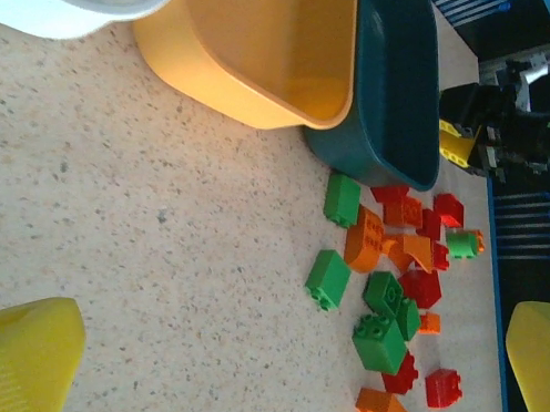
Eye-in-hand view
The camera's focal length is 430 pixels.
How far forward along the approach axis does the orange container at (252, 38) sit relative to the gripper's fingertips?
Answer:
28.1 centimeters
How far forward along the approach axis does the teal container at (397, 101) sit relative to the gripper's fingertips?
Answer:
39.5 centimeters
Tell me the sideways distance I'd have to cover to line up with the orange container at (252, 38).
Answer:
left by 3.5 centimeters
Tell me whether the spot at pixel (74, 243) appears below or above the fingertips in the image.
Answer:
above
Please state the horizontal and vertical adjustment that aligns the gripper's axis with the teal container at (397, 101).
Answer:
right by 11.3 centimeters, down by 8.3 centimeters
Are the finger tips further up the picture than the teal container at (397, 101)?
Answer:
no
